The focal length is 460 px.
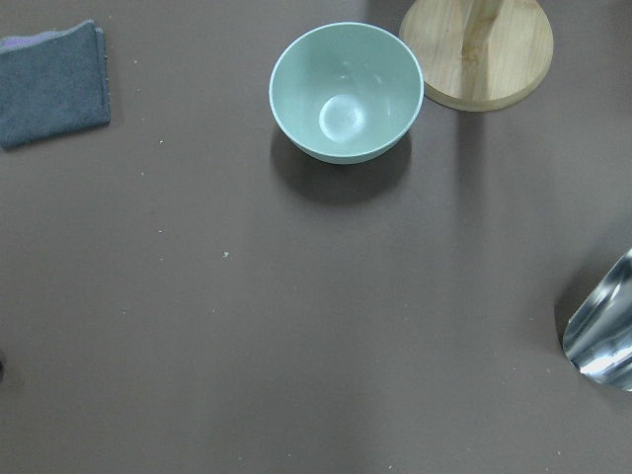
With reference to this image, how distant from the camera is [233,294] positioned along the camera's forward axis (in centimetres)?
41.5

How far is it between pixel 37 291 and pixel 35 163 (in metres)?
0.134

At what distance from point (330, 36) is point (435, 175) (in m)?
0.161

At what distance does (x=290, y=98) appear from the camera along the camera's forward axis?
1.383 ft

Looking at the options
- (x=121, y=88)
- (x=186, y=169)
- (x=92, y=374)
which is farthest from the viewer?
(x=121, y=88)

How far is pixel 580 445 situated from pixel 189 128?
1.470ft

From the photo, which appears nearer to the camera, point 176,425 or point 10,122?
point 176,425

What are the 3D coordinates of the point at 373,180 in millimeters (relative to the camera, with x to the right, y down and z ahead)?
(53, -52, 432)

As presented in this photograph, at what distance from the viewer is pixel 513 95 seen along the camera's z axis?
1.423 ft

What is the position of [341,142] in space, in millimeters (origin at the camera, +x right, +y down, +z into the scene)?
(23, -88, 434)

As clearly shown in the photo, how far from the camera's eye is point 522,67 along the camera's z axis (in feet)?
1.437

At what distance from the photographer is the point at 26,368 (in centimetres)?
41.4

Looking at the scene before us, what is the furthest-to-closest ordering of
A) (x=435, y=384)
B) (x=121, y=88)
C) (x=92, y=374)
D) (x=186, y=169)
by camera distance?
(x=121, y=88) > (x=186, y=169) > (x=92, y=374) > (x=435, y=384)

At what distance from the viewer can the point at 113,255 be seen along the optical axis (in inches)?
17.12

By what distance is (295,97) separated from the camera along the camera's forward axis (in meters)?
0.427

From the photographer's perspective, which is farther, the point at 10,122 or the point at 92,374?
the point at 10,122

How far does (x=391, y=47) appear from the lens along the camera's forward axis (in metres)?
0.411

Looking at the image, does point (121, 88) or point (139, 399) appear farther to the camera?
point (121, 88)

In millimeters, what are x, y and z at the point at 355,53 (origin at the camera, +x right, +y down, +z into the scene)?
(36, -171, 429)

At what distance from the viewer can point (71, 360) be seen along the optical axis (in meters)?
0.412

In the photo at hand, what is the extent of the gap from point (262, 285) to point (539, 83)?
1.081 feet

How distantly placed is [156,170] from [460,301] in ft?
1.033

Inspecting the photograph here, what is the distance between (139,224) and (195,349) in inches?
5.22
